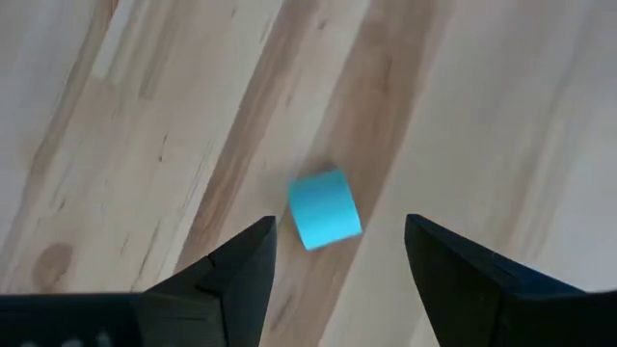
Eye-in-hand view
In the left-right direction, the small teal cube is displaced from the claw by 0.2 in to the left.
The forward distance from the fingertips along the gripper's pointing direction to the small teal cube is 1.6 in.
